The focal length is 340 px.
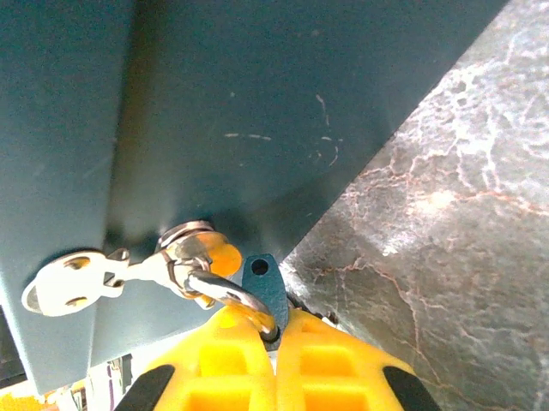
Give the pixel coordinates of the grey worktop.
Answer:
[446, 214]

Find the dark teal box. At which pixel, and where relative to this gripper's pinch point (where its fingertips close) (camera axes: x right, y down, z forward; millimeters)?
(214,103), offset (-10, -51, -41)

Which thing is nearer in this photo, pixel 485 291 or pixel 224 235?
pixel 485 291

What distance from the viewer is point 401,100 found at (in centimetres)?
6.8

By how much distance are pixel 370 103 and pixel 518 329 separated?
5.0 cm

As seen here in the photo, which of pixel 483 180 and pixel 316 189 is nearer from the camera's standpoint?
pixel 483 180

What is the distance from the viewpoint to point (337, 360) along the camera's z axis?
2.83 inches

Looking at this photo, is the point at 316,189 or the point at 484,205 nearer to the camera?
the point at 484,205

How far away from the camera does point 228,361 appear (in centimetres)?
7.2

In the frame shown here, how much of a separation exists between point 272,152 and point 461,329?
54mm

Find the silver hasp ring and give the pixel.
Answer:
(190, 248)

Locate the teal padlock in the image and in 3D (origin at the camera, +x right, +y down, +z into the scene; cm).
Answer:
[262, 278], at (-0.4, 2.0, 8.8)

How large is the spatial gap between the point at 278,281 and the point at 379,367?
0.108 feet

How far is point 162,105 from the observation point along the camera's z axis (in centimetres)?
4.8

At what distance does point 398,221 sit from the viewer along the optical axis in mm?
78

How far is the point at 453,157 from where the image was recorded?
0.218ft

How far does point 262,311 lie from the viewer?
0.072 meters

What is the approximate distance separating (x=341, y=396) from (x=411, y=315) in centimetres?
2.9

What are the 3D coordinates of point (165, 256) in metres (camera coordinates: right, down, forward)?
(-0.025, 0.012, 0.073)

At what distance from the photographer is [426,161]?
0.233 feet

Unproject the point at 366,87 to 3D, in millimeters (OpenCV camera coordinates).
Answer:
(17, -21, 62)
